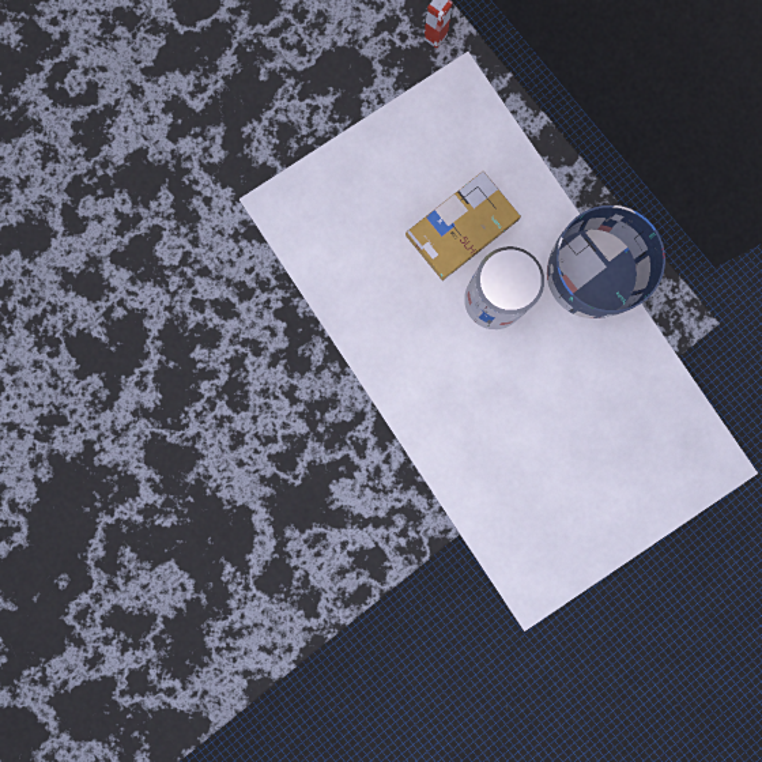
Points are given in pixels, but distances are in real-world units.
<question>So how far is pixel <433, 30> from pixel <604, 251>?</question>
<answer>30 centimetres</answer>
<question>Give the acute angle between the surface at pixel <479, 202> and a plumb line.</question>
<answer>90 deg</answer>
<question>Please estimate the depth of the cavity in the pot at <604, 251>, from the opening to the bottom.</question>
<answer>8 centimetres</answer>
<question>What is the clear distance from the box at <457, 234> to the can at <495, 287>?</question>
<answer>2 centimetres</answer>
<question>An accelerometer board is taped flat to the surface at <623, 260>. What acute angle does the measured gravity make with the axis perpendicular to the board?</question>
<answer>0 deg</answer>
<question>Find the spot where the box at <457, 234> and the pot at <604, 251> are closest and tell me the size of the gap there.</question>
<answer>5 centimetres</answer>
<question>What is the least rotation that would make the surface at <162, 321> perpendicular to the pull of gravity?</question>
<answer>0 deg</answer>
